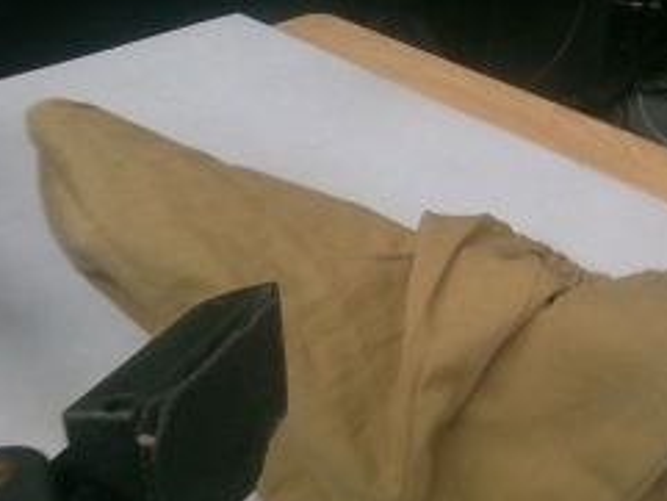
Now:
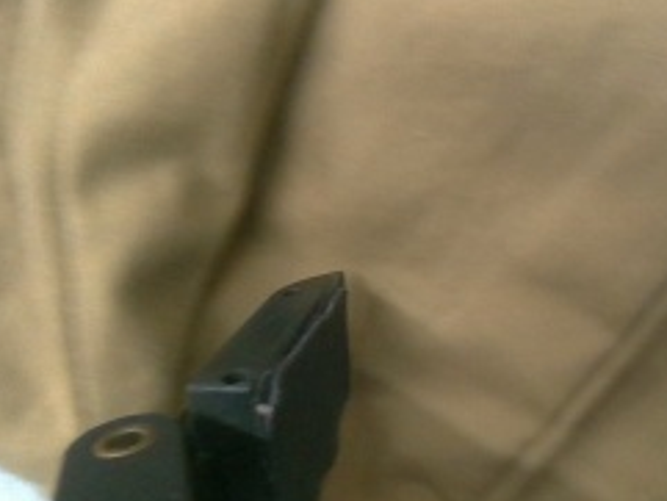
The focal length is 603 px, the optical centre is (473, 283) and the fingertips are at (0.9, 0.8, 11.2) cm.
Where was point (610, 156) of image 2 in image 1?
[626, 416]
